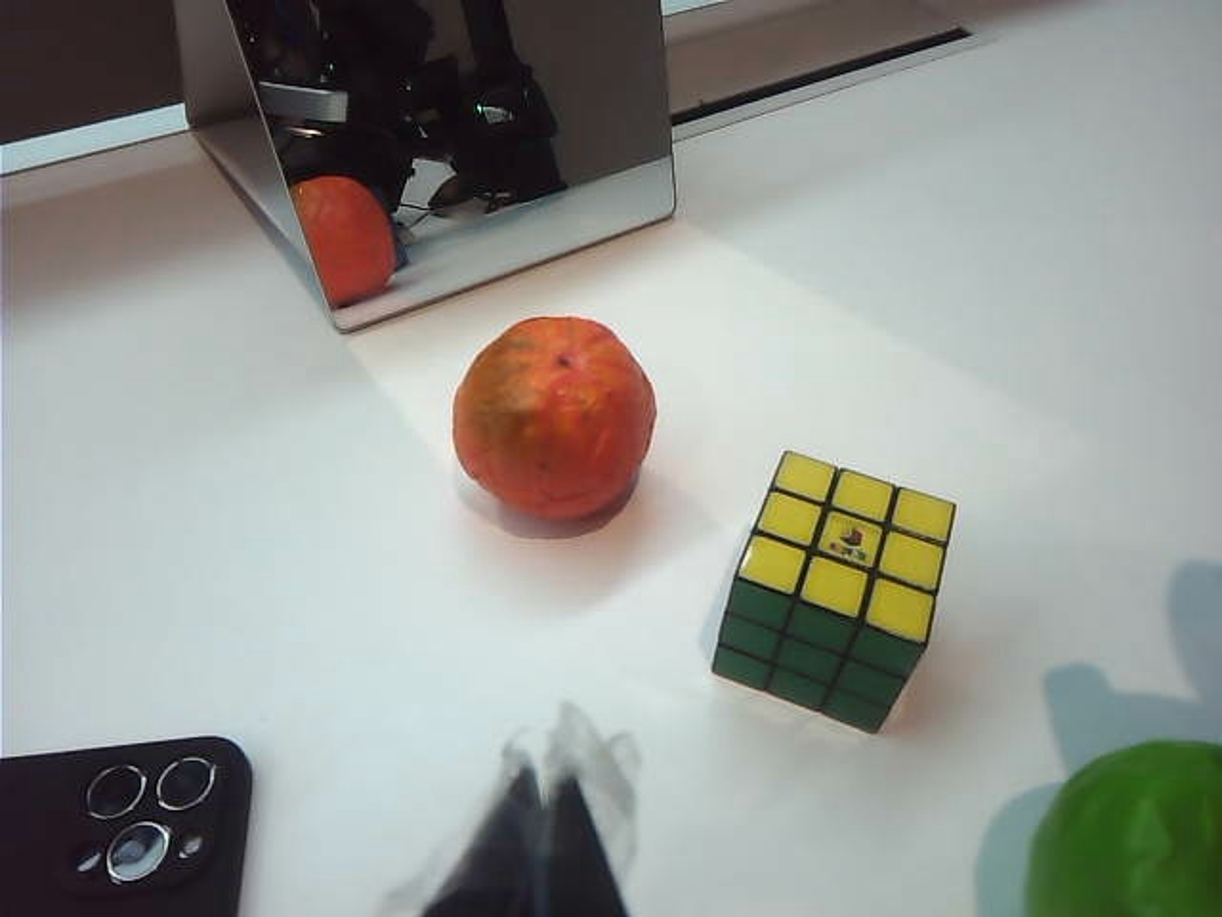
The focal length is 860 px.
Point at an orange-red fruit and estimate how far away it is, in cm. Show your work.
Position in the image: (554, 419)
Edges: (515, 513), (592, 321)
Size in the image = √((592 − 515)² + (513 − 321)²) = 207 px
Real size ≈ 7.5 cm
Depth = focal length × real size ÷ size in the image = 860 × 7.5 ÷ 207 = 31.2 cm
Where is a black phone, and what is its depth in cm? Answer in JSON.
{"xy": [115, 820], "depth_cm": 24.6}
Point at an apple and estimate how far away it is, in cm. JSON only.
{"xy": [1133, 839], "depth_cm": 22.8}
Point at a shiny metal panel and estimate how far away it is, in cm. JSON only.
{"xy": [573, 115], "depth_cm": 41.8}
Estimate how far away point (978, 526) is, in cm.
34.6
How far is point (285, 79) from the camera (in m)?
0.341
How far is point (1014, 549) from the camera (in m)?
0.339
